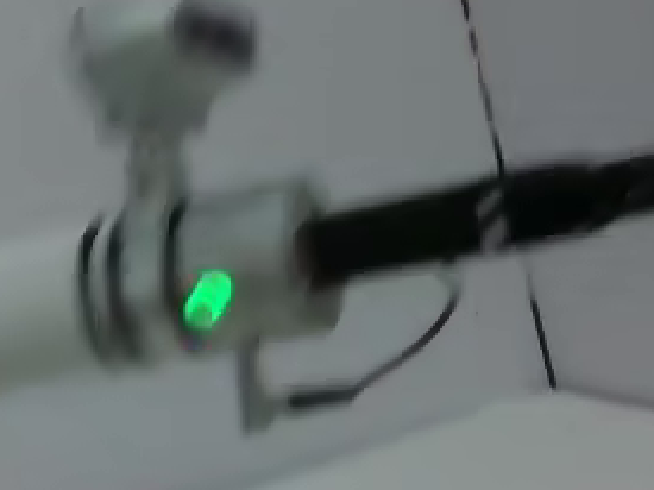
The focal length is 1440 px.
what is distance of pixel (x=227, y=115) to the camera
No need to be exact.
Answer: 93 cm
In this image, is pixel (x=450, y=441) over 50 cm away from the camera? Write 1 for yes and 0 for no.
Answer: 1
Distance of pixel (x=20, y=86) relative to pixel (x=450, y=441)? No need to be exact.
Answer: 36 cm
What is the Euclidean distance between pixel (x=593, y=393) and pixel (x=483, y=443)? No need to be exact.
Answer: 10 cm
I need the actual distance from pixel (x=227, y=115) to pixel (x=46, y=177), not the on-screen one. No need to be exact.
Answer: 13 cm
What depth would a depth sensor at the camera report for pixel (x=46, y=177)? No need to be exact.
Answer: 89 cm
